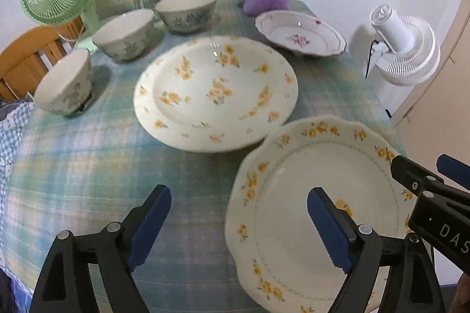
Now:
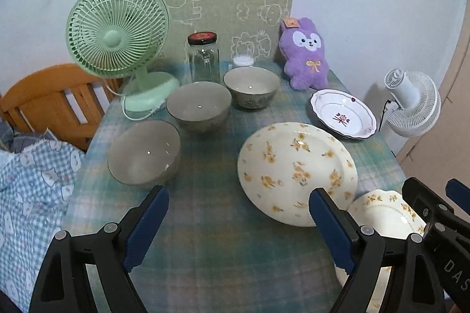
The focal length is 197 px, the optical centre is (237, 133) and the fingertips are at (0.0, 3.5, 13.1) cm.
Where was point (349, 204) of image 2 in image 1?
[274, 129]
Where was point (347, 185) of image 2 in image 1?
[279, 103]
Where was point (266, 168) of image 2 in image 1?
[178, 85]
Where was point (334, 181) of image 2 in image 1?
[263, 100]
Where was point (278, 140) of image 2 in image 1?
[200, 56]
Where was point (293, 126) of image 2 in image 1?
[221, 40]
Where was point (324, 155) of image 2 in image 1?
[257, 70]
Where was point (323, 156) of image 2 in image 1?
[256, 71]
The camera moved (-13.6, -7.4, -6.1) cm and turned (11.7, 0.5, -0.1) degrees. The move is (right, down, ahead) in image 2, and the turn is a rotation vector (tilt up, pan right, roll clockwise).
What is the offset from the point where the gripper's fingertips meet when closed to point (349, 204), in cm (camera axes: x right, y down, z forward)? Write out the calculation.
In image 1: (274, 129)
Lens distortion: too large to triangulate
Depth: about 25.2 cm
Right of the camera: about 17.1 cm
Down from the camera: about 10.8 cm
From the fingertips = (right, down, depth) - fingertips = (17.1, 10.8, 25.2) - (0.0, 3.5, 13.1) = (17.1, 7.3, 12.1) cm
If I closed now, would that point be between the fingertips? no
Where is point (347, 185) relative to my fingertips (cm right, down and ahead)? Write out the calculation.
In image 1: (279, 103)
Lens distortion: too large to triangulate
Depth: about 27.8 cm
Right of the camera: about 18.0 cm
Down from the camera: about 8.4 cm
From the fingertips = (right, down, depth) - fingertips = (18.0, 8.4, 27.8) - (0.0, 3.5, 13.1) = (18.0, 4.9, 14.7) cm
If I closed now, would that point be between the fingertips? no
